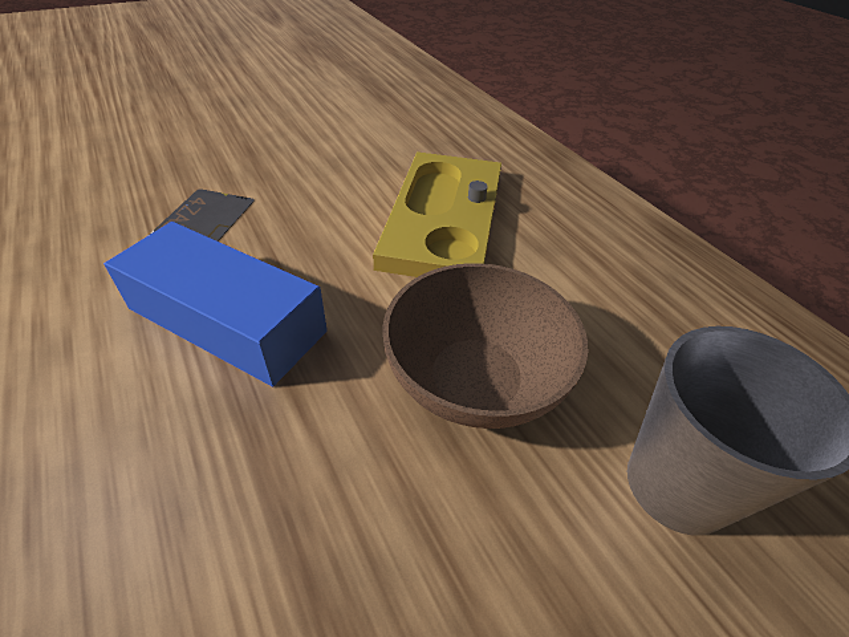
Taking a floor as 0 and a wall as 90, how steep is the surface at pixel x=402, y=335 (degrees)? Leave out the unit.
59
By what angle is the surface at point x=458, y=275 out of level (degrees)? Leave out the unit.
82
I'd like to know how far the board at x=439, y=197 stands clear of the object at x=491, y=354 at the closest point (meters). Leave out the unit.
0.03
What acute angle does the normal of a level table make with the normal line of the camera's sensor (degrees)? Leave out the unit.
44
